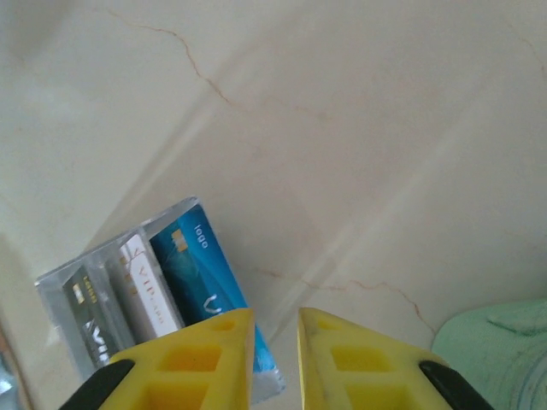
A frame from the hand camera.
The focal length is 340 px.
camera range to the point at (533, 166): 23.0 cm
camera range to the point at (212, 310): 16.9 cm
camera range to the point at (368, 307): 22.0 cm
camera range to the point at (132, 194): 23.0 cm
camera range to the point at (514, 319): 17.8 cm
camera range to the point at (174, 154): 23.4 cm
